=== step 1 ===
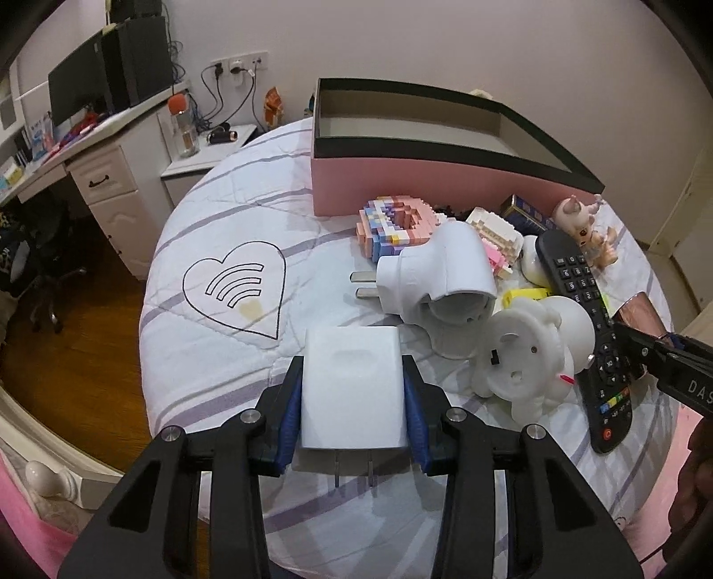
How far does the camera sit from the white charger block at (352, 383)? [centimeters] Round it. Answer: Close to 10 cm.
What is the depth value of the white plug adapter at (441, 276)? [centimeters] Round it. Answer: 10 cm or so.
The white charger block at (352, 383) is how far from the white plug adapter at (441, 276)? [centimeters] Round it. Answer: Approximately 5 cm.
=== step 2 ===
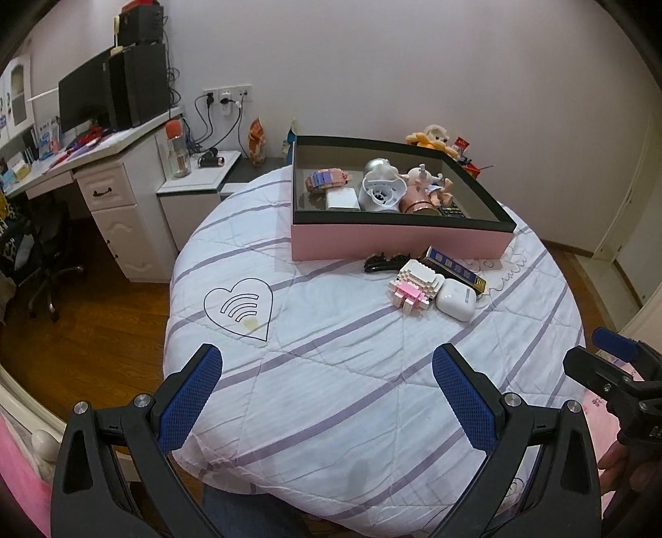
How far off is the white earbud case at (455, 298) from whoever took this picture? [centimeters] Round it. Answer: The depth is 22 cm.
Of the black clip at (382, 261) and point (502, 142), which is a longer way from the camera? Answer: Point (502, 142) is further away.
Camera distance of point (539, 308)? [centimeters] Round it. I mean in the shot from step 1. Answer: It's roughly 9 cm from the lens.
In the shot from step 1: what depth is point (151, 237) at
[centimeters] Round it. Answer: The depth is 82 cm.
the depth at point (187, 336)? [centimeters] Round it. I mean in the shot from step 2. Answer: The depth is 19 cm.
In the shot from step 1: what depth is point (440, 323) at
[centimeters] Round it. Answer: It's 13 cm away.
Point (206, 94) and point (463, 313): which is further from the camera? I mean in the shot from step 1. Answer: Point (206, 94), by depth.
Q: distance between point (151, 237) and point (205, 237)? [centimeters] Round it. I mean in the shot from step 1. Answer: Straight line: 94 cm.
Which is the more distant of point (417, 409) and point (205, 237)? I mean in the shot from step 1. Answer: My answer is point (205, 237).
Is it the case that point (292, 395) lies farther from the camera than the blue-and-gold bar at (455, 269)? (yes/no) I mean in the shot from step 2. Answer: no
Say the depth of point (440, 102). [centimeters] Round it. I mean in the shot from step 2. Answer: 95 cm from the camera.
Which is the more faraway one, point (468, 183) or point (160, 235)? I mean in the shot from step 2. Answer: Point (160, 235) is deeper.
